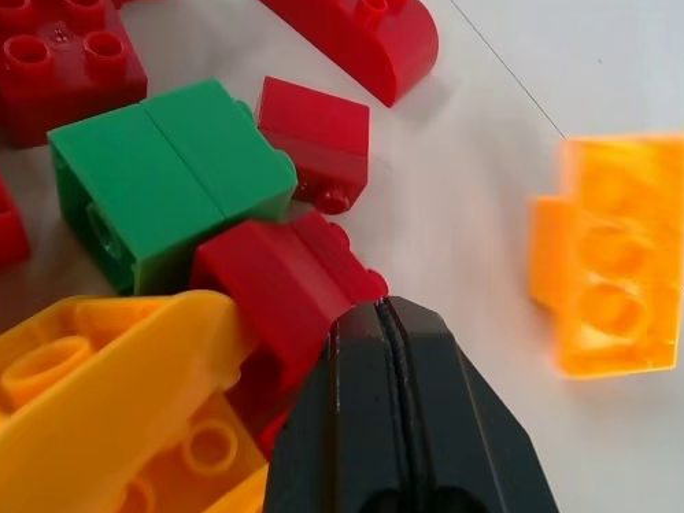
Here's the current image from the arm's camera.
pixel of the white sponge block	white sponge block not visible
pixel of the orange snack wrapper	not in the image
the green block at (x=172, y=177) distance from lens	10.8 cm
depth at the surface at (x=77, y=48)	12.8 cm
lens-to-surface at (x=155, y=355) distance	8.2 cm
